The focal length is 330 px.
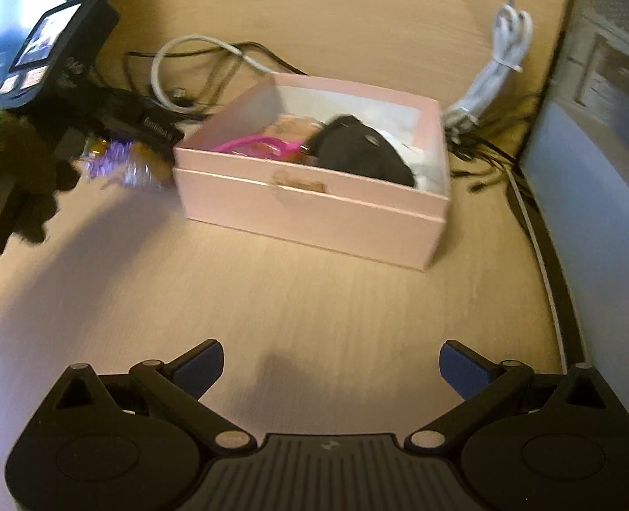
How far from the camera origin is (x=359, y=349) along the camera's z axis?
197 mm

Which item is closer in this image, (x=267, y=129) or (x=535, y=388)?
(x=535, y=388)

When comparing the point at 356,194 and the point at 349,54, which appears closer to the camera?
the point at 356,194

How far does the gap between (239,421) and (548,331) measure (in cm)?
22.8

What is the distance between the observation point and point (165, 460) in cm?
4.5

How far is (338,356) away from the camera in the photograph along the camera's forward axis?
0.194 metres

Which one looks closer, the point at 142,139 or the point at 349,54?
the point at 142,139

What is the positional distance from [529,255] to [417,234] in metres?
0.134

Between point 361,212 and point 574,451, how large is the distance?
19.1cm

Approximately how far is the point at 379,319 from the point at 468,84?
0.308 meters

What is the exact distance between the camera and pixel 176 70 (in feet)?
1.313

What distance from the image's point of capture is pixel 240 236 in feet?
0.846

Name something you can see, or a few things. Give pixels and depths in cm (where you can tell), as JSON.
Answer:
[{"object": "bundled white cable", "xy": [491, 88]}, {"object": "open pale pink cardboard box", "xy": [313, 206], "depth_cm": 22.6}]

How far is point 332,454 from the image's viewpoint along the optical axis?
0.051m

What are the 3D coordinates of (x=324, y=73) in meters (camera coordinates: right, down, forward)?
(0.010, -0.226, 0.370)

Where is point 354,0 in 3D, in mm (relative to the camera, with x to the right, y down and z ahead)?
(42, -290, 294)

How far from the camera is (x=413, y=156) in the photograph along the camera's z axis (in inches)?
12.98

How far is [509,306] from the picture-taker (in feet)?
0.727
